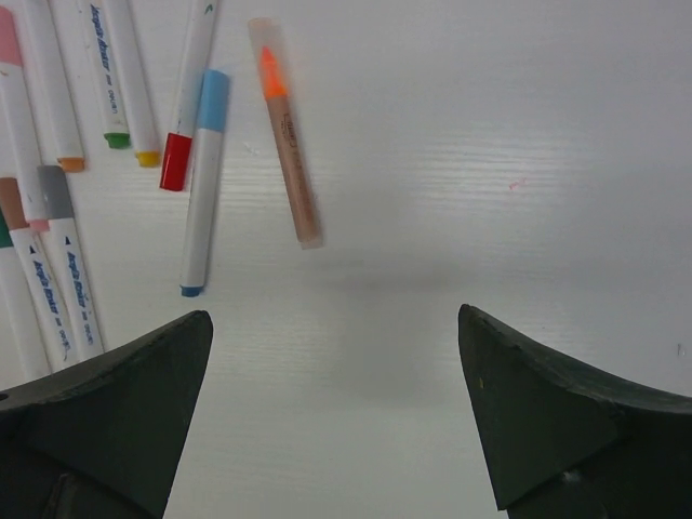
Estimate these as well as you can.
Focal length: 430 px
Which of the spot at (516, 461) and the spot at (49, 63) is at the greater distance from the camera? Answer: The spot at (49, 63).
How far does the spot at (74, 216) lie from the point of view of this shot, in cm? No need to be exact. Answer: 25 centimetres.
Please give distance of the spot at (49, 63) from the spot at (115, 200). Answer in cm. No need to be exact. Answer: 8 centimetres.
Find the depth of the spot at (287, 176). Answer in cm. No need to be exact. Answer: 23 centimetres.
